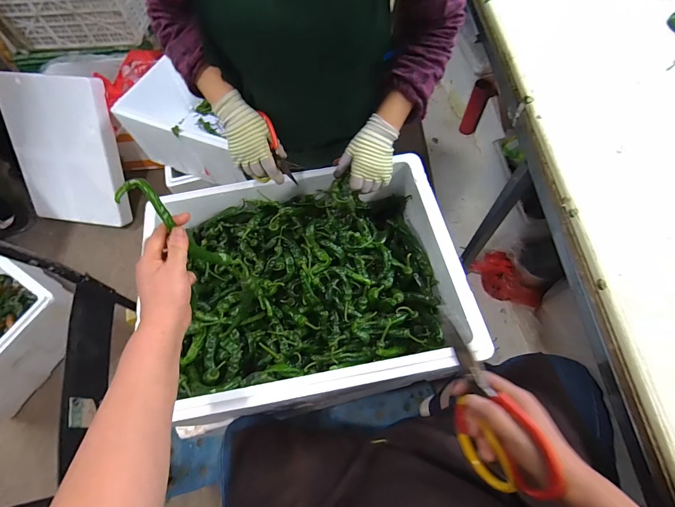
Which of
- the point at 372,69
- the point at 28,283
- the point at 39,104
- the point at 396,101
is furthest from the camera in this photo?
the point at 39,104

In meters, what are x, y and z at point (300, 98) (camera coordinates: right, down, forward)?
(-0.060, -0.253, 0.544)

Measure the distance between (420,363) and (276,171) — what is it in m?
0.408

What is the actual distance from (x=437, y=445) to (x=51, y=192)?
1.781 m

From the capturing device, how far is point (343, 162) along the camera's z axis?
0.604m

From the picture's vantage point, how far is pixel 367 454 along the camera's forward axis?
579 millimetres

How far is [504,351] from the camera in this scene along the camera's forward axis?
105.8 centimetres

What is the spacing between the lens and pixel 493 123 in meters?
1.299

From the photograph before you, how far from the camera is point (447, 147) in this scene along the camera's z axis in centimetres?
145.9

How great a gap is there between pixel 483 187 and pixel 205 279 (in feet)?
3.285

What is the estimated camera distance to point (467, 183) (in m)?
1.294

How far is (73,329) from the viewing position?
29.88 inches

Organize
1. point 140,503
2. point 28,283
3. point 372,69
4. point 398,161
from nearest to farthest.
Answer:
point 140,503
point 372,69
point 398,161
point 28,283

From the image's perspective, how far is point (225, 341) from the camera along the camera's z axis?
0.652 m

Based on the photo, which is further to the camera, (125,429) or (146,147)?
(146,147)

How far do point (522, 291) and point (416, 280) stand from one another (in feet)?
1.902

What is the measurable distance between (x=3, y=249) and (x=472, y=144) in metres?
1.541

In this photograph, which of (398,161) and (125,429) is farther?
(398,161)

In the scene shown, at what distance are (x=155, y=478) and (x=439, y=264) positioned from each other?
0.532 metres

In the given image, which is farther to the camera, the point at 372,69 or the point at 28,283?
the point at 28,283

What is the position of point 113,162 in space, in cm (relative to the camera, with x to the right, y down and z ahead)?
(-94.8, -38.5, 138.9)

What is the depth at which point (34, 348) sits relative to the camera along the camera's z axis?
1.148 m

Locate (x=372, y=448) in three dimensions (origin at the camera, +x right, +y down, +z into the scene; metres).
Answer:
(0.064, 0.357, 0.602)
